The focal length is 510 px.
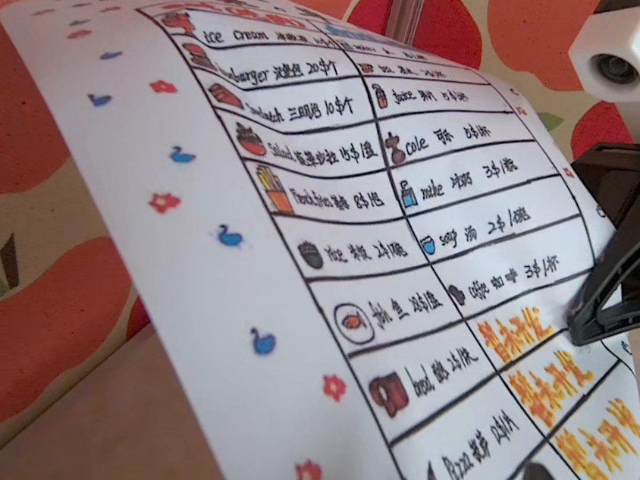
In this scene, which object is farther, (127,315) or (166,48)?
(127,315)

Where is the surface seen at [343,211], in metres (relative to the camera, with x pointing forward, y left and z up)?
(0.148, -0.007, 0.008)

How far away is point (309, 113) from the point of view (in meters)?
0.162

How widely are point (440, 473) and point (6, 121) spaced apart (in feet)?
1.109

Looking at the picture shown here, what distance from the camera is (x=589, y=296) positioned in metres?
0.186

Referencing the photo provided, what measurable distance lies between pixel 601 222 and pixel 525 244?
0.047 meters

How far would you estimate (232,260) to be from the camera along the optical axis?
0.119 m

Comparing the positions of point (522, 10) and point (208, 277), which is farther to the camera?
point (522, 10)

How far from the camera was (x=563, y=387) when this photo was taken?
0.173 metres

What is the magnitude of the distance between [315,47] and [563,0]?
1.717ft

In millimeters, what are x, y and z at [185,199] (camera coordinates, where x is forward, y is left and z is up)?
(126, 31, 10)

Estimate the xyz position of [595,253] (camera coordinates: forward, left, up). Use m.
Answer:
(0.196, -0.113, -0.005)

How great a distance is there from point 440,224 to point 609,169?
0.362 ft

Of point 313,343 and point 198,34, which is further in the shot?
point 198,34

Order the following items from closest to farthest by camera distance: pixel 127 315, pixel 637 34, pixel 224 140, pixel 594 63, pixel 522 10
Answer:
pixel 224 140
pixel 637 34
pixel 594 63
pixel 127 315
pixel 522 10

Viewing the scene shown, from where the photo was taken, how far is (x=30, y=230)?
0.403 meters

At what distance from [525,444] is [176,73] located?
144 millimetres

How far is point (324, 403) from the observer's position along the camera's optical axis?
11.1 cm

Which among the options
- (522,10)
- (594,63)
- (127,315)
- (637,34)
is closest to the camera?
(637,34)

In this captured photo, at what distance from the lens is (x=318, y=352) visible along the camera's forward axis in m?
0.117

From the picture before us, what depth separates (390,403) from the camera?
0.400 feet

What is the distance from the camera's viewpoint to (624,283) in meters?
0.207

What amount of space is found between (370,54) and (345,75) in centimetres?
2.4
